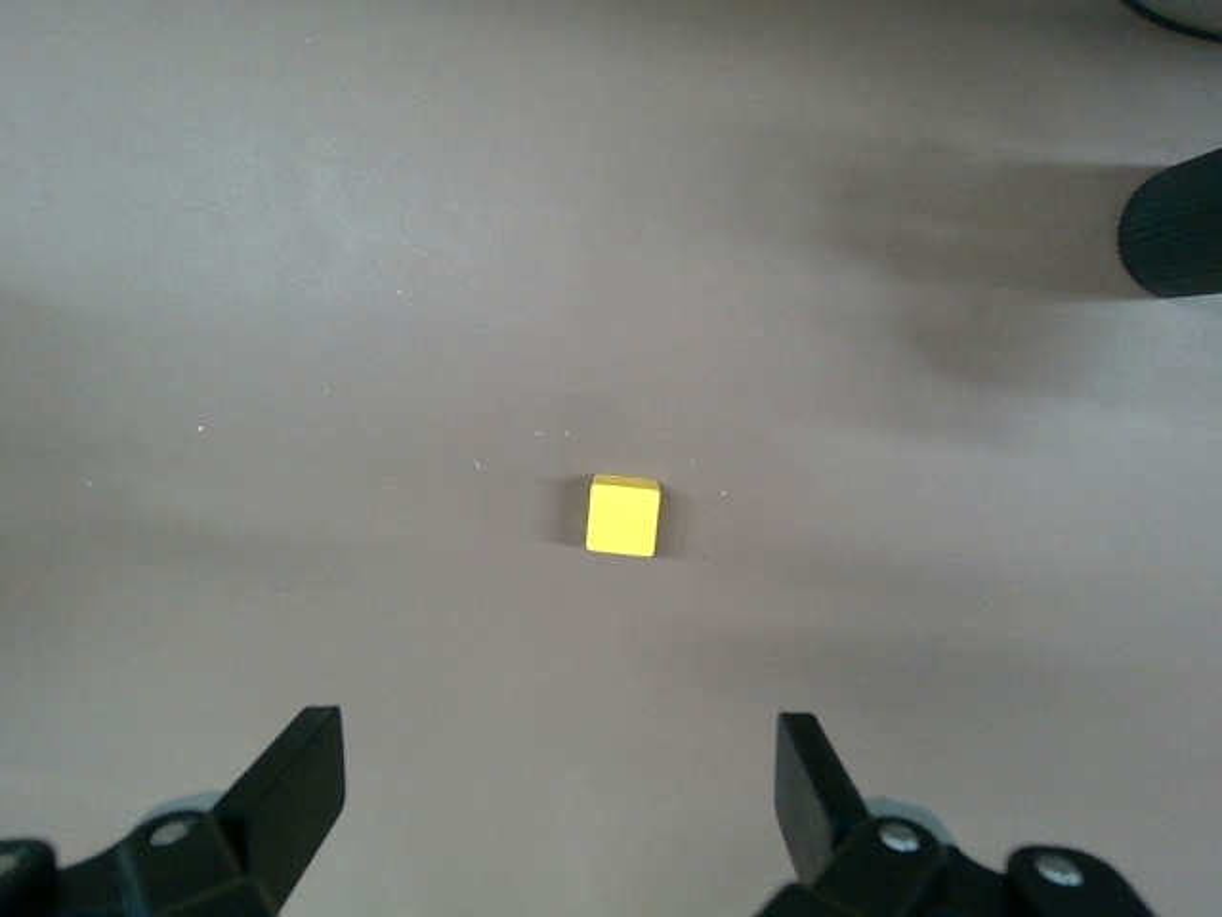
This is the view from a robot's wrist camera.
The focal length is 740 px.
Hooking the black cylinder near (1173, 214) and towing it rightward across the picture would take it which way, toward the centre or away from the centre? away from the centre
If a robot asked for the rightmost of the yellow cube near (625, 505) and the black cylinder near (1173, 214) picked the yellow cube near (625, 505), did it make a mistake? yes
